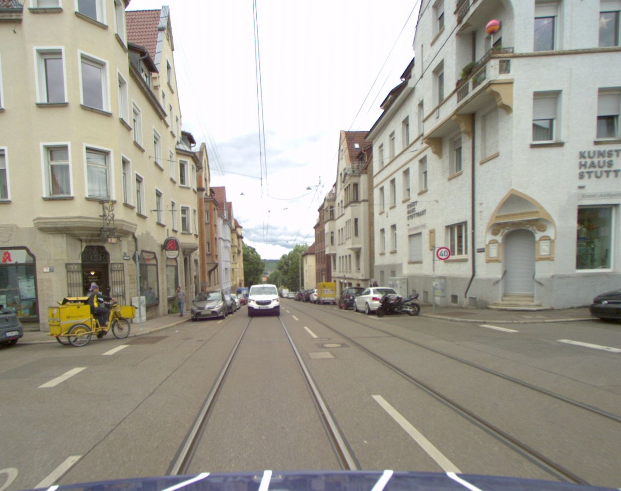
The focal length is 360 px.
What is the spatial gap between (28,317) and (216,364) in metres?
9.74

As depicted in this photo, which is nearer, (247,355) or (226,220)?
(247,355)

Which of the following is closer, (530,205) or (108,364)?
(108,364)

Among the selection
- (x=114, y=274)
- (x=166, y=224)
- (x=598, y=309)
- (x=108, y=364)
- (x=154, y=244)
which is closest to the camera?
(x=108, y=364)

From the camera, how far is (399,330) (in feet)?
41.8

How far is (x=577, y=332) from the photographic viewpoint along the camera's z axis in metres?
10.6

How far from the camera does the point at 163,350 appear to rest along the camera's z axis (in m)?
9.08

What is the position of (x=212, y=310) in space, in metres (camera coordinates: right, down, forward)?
(-5.20, 3.36, 17.87)

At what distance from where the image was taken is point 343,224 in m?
42.5

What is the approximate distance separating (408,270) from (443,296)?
5.13 metres

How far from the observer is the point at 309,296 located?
4382cm

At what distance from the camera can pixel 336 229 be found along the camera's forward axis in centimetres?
4634

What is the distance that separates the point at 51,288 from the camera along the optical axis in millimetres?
12059

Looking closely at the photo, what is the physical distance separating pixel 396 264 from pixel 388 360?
60.4 ft

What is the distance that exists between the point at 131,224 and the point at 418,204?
14087 mm

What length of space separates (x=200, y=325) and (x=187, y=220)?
11208 millimetres

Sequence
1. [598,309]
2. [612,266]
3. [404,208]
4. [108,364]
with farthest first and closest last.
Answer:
[404,208]
[612,266]
[598,309]
[108,364]

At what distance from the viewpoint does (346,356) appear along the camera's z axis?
27.0ft

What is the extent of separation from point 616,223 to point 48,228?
67.3 ft

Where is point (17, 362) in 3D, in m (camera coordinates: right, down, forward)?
(-7.34, 2.88, 7.80)

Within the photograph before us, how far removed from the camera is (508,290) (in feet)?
51.0

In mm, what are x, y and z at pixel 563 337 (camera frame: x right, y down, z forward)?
(6556, 2476, 10011)

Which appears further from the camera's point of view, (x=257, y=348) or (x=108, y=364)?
(x=257, y=348)
